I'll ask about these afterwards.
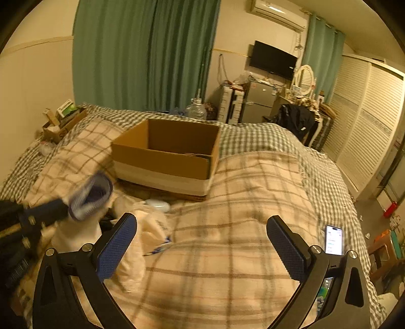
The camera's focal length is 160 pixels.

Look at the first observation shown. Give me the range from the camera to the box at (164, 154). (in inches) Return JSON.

{"answer_in": 10.7}

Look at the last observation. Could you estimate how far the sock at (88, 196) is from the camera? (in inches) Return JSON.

{"answer_in": 4.5}

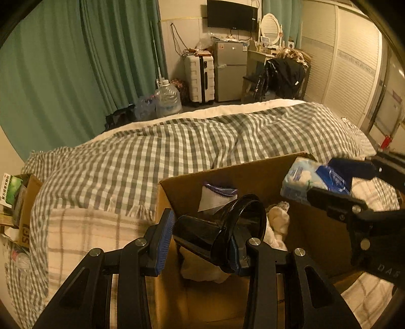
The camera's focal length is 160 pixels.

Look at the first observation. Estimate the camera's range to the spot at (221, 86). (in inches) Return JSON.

{"answer_in": 82.1}

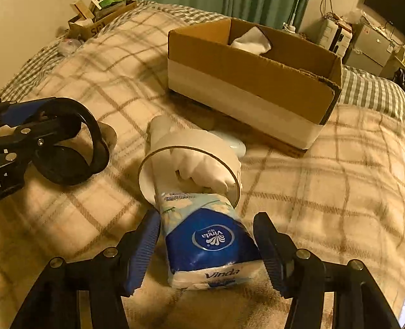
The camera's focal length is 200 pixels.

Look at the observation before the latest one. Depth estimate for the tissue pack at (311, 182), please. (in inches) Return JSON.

{"answer_in": 4.1}

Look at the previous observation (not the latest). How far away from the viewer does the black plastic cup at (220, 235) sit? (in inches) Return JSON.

{"answer_in": 3.3}

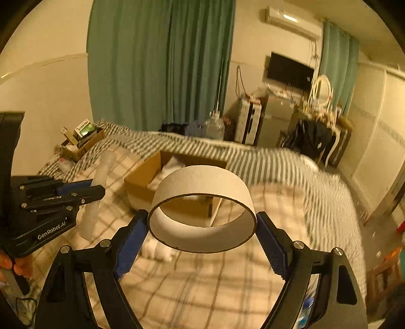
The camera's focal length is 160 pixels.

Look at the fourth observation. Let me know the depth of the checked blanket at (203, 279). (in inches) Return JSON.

{"answer_in": 8.3}

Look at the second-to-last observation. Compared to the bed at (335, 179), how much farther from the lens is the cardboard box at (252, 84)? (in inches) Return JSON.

{"answer_in": 1.3}

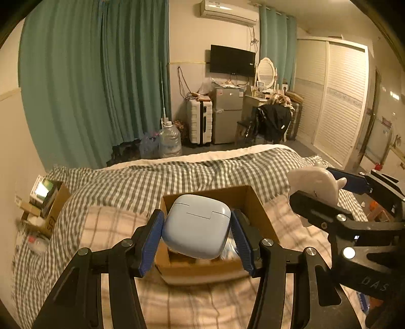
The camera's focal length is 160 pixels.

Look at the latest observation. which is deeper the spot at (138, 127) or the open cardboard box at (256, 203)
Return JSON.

{"answer": "spot at (138, 127)"}

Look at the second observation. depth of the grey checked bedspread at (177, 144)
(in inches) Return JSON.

{"answer_in": 12.4}

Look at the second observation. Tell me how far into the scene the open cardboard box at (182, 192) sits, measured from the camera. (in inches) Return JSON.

{"answer_in": 7.8}

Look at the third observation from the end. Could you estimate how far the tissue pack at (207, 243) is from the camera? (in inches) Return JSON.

{"answer_in": 3.9}

